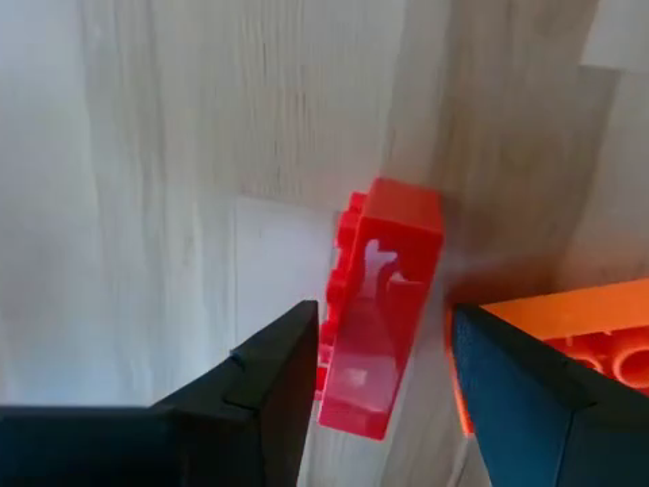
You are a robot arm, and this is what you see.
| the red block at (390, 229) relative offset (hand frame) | 0.2 centimetres to the left, 2.6 centimetres up, 0.4 centimetres back |
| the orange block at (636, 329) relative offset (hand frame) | 6.4 centimetres to the right, 0.4 centimetres down, 0.4 centimetres forward |
